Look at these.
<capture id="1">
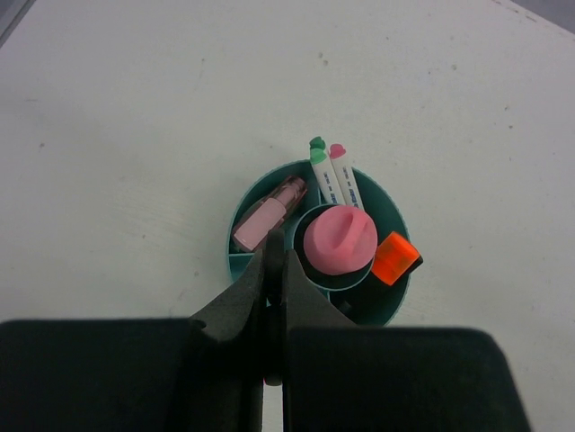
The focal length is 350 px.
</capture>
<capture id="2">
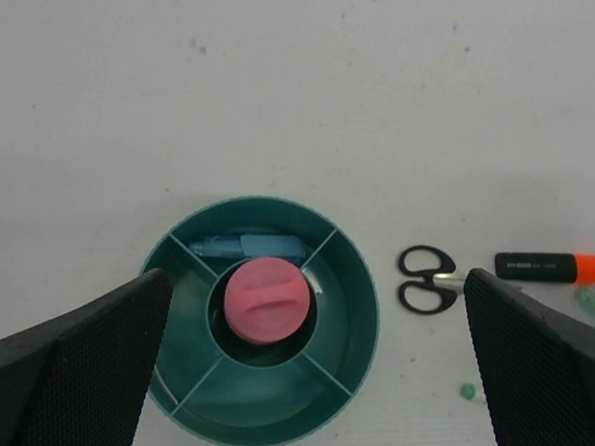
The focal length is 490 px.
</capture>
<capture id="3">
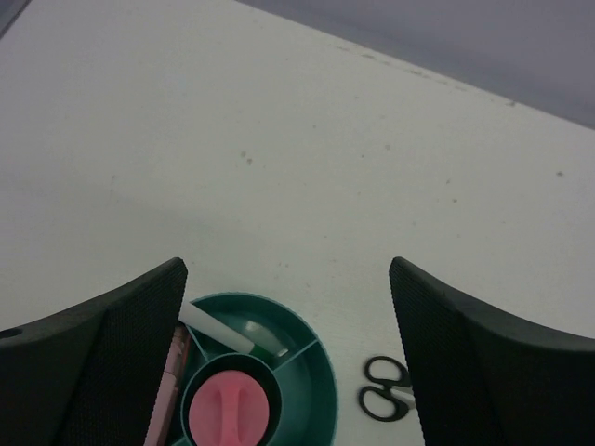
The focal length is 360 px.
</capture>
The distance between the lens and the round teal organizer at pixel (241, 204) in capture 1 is 265 millimeters.
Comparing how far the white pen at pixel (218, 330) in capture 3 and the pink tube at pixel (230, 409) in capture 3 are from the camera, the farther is the white pen.
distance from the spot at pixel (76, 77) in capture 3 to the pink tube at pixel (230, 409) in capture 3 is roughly 413 millimeters
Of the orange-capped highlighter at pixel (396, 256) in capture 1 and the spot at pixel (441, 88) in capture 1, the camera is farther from the spot at pixel (441, 88) in capture 1.
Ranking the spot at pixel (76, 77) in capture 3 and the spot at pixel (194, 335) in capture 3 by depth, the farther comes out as the spot at pixel (76, 77) in capture 3.
